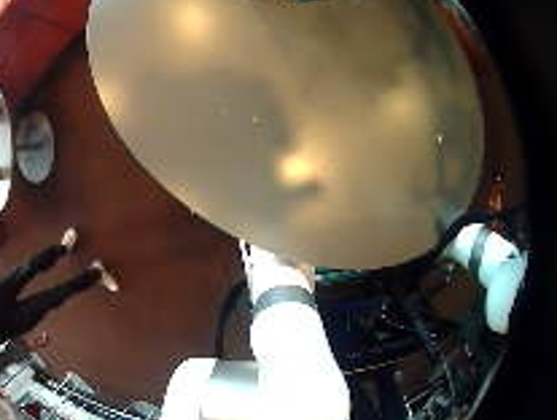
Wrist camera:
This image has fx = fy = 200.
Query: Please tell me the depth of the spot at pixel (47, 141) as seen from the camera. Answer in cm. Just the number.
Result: 70
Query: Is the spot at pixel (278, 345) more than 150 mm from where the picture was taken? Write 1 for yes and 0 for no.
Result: 1
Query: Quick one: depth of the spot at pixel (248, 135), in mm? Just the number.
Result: 278
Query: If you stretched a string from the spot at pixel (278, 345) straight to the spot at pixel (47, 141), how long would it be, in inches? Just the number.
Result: 68
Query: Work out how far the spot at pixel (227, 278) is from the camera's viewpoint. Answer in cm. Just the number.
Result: 117
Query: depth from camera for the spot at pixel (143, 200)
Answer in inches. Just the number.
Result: 38
